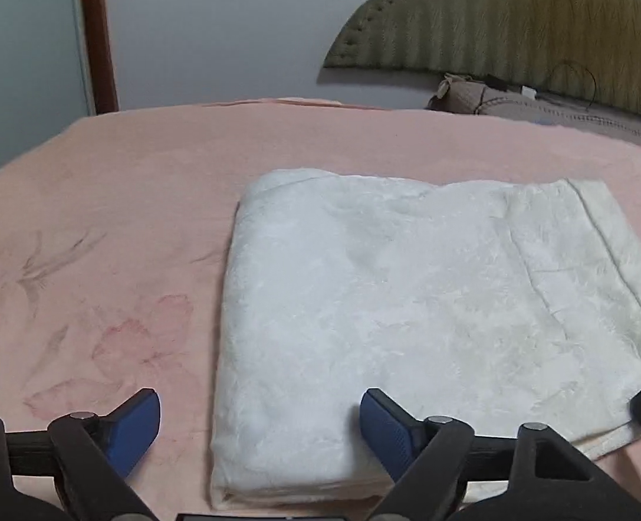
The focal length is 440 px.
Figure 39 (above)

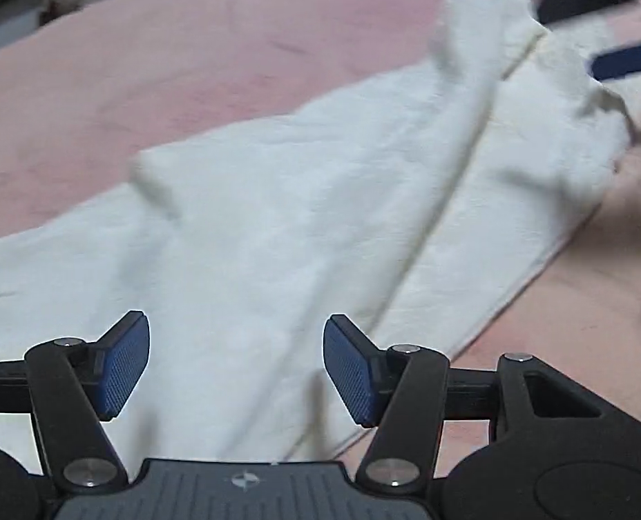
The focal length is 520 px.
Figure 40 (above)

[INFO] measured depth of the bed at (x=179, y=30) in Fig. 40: 0.53 m.
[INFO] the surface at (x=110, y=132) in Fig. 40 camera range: 0.38 m.
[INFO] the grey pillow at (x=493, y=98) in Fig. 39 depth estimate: 1.07 m.
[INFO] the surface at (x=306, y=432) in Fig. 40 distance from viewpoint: 0.19 m.
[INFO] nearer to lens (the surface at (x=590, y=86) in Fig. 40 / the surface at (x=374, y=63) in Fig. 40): The surface at (x=590, y=86) in Fig. 40.
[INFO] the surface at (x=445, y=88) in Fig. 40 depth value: 0.34 m.
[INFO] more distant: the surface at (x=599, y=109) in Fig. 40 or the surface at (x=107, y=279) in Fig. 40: The surface at (x=599, y=109) in Fig. 40.
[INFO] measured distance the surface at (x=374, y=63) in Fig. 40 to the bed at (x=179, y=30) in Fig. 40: 0.26 m.
